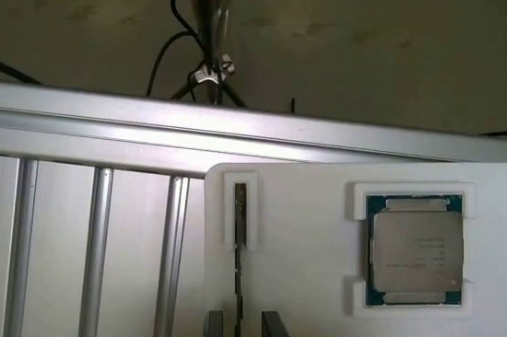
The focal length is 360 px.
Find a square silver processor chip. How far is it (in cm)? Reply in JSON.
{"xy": [417, 247], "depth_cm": 16.7}
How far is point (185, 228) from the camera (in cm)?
18.9
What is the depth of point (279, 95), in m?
1.038
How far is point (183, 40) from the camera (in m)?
1.036
